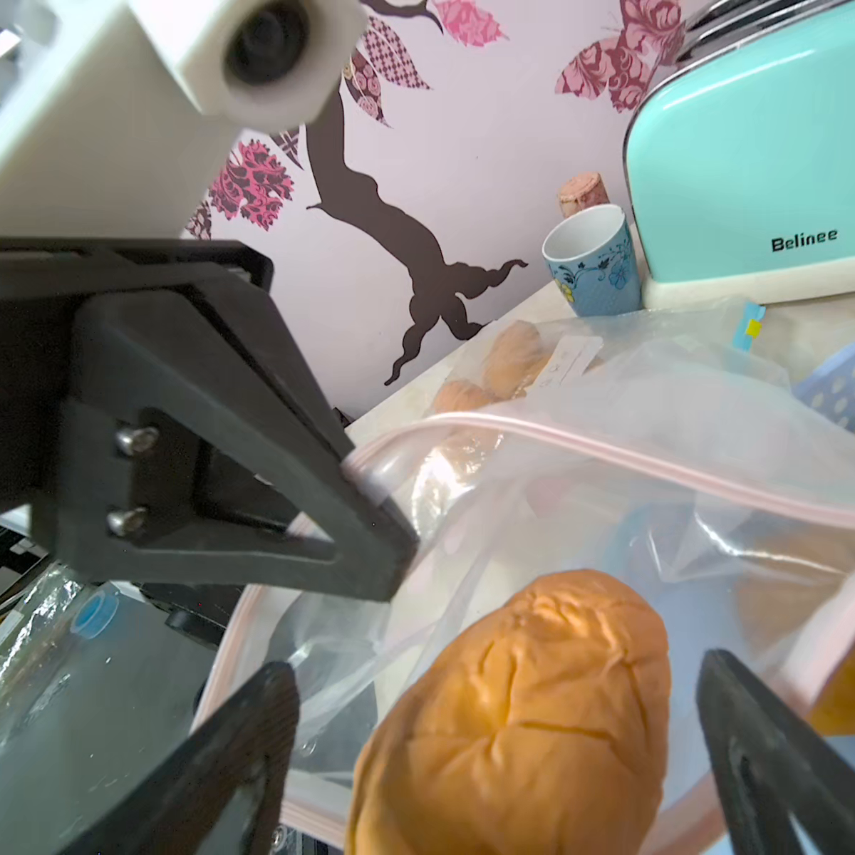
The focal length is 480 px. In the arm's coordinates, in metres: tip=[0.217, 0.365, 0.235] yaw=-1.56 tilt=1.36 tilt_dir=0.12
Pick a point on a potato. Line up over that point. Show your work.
Potato: at (512, 732)
Going straight down, the gripper lands at: (501, 684)
Offset right in the picture ≈ 0.003 m
Offset up in the picture ≈ -0.008 m
Picture right, in the arm's axes = (cos(yaw), sin(yaw)) = (cos(-1.56), sin(-1.56)) = (0.011, -1.000)
Picture up, in the arm's axes = (-sin(yaw), cos(yaw)) = (1.000, 0.011)
Move = offset right * picture right + offset up * picture up = 0.003 * (0.011, -1.000) + (-0.008) * (1.000, 0.011) = (-0.008, -0.003) m
Goal = tip + move = (0.217, 0.365) + (-0.008, -0.003) = (0.209, 0.362) m
Length of the move = sqrt((-0.008)^2 + (-0.003)^2) = 0.009 m
Already lined up (within 0.02 m)? 0.009 < 0.02, so yes
